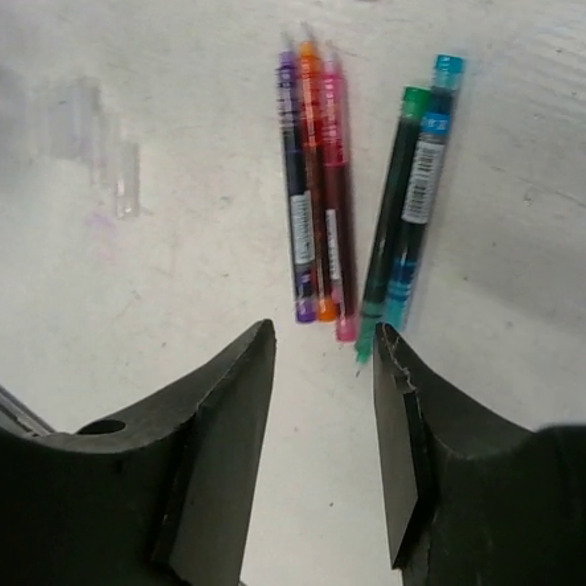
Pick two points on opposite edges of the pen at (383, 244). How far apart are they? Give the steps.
Real size: about 11.5 cm
Edge pixels: (359, 361), (417, 88)
Size in the image = sqrt((417 - 359)^2 + (361 - 88)^2) = 279 px
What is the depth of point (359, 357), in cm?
23.0
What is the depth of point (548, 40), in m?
0.166
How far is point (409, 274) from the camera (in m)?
0.205
